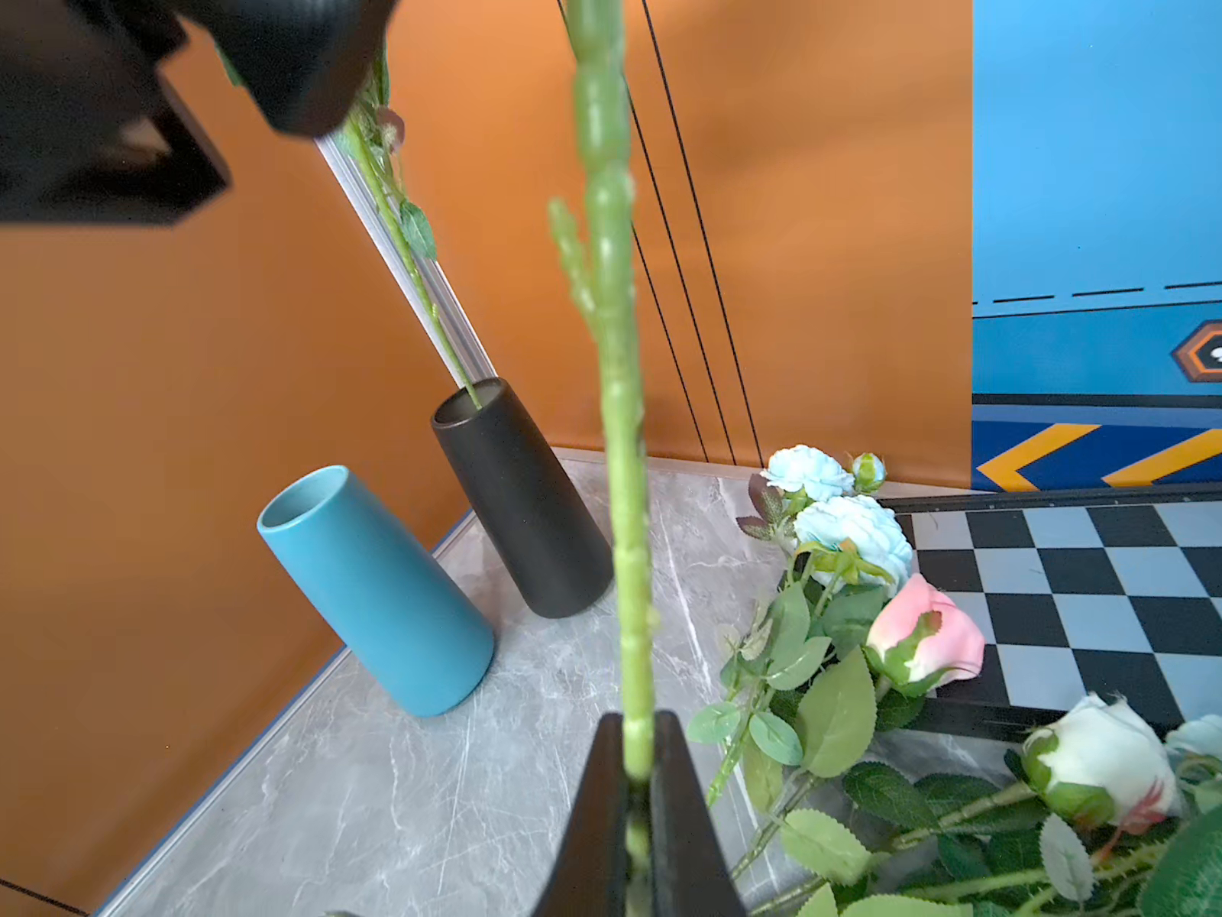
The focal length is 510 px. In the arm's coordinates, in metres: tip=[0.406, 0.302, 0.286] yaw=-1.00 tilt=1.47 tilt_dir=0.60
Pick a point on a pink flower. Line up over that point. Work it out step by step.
Pink flower: pixel (926, 641)
Going straight down, the gripper lands at: (640, 740)
Gap right in the image ≈ 0.099 m
Gap up in the image ≈ 0.132 m
Image right, in the arm's axes = (cos(yaw), sin(yaw)) = (cos(-1.00), sin(-1.00)) = (0.540, -0.841)
Image up, in the arm's axes = (-sin(yaw), cos(yaw)) = (0.841, 0.540)
Move = gap right × image right + gap up × image up = 0.099 × (0.540, -0.841) + 0.132 × (0.841, 0.540) = (0.164, -0.012) m
Goal = tip + move = (0.406, 0.302) + (0.164, -0.012) = (0.570, 0.290) m
Distance to move = √(0.164² + (-0.012)²) = 0.164 m
Already lined up (within 0.02 m)? 0.164 ≥ 0.02, so no
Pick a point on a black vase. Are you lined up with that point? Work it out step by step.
Black vase: pixel (539, 523)
Going straight down, the gripper lands at: (640, 740)
Gap right in the image ≈ -0.147 m
Gap up in the image ≈ 0.284 m
Image right, in the arm's axes = (cos(yaw), sin(yaw)) = (cos(-1.00), sin(-1.00)) = (0.540, -0.841)
Image up, in the arm's axes = (-sin(yaw), cos(yaw)) = (0.841, 0.540)
Move = gap right × image right + gap up × image up = -0.147 × (0.540, -0.841) + 0.284 × (0.841, 0.540) = (0.159, 0.277) m
Goal = tip + move = (0.406, 0.302) + (0.159, 0.277) = (0.565, 0.579) m
Distance to move = √(0.159² + 0.277²) = 0.319 m
Lined up (within 0.02 m)? 0.319 ≥ 0.02, so no
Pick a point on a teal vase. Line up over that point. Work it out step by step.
Teal vase: pixel (356, 562)
Going straight down, the gripper lands at: (640, 740)
Gap right in the image ≈ -0.258 m
Gap up in the image ≈ 0.224 m
Image right, in the arm's axes = (cos(yaw), sin(yaw)) = (cos(-1.00), sin(-1.00)) = (0.540, -0.841)
Image up, in the arm's axes = (-sin(yaw), cos(yaw)) = (0.841, 0.540)
Move = gap right × image right + gap up × image up = -0.258 × (0.540, -0.841) + 0.224 × (0.841, 0.540) = (0.049, 0.338) m
Goal = tip + move = (0.406, 0.302) + (0.049, 0.338) = (0.455, 0.640) m
Distance to move = √(0.049² + 0.338²) = 0.342 m
Already lined up (within 0.02 m)? 0.342 ≥ 0.02, so no
